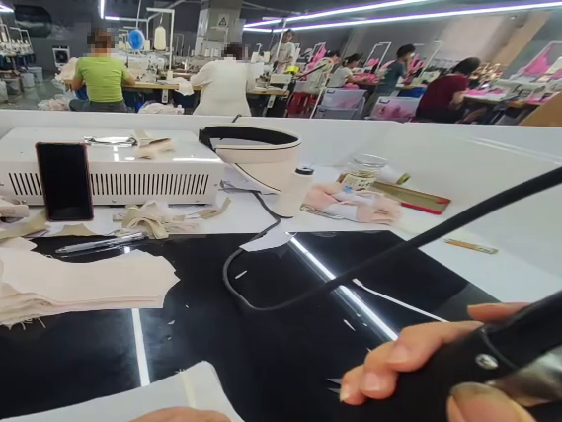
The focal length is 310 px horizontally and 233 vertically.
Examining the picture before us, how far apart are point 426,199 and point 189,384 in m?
0.804

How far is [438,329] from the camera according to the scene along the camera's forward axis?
15.7cm

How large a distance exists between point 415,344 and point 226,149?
0.569 m

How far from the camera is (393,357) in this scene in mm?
149

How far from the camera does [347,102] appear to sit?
18.808ft

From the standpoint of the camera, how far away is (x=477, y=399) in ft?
0.368

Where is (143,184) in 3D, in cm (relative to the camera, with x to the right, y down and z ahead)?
(-22.9, -6.9, 51.3)

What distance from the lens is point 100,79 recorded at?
215.9cm

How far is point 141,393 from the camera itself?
0.198 metres

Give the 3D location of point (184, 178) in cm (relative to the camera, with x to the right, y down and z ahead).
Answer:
(-16.3, -8.0, 54.4)

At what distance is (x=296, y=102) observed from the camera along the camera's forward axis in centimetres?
626.4

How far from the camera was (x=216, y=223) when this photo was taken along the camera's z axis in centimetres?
52.8

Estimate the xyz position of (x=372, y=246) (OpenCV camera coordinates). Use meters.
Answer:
(0.166, 0.097, 0.695)

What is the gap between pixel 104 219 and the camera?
0.466 meters
